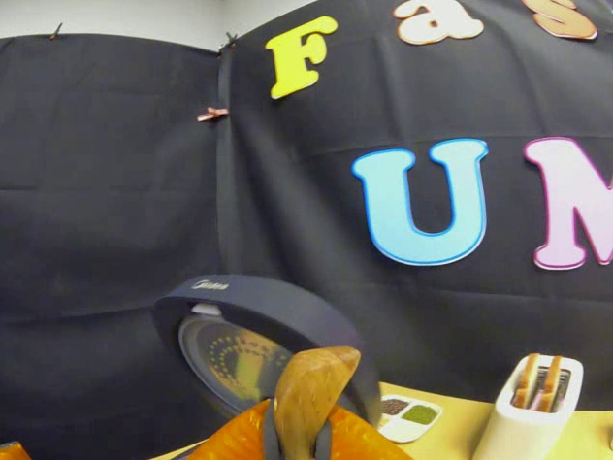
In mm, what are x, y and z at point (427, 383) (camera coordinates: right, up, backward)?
(306, -423, -641)

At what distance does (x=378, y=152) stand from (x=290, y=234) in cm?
33.7

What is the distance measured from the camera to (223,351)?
281mm

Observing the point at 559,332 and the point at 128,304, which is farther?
the point at 128,304

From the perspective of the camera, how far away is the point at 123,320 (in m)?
0.90

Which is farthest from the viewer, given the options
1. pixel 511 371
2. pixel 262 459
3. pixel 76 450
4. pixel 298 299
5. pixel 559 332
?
pixel 76 450

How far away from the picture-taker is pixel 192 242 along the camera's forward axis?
3.500 feet

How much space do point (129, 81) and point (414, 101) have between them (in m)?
1.02

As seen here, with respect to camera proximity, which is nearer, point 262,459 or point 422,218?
point 262,459

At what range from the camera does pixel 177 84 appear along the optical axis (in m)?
1.06

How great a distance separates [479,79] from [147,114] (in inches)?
42.16

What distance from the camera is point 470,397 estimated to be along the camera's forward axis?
0.57m

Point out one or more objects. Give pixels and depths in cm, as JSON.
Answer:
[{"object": "small dish", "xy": [407, 417], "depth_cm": 47.9}, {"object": "white chopstick holder", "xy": [527, 425], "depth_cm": 24.7}, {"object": "wooden spoon", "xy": [307, 396], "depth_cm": 10.3}]

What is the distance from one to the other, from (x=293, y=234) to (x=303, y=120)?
1.279 feet

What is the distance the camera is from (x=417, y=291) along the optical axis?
0.68 m

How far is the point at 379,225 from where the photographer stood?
736 mm

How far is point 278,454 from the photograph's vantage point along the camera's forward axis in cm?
7.7

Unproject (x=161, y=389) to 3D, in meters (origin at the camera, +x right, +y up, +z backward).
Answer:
(-0.549, -0.665, -0.928)
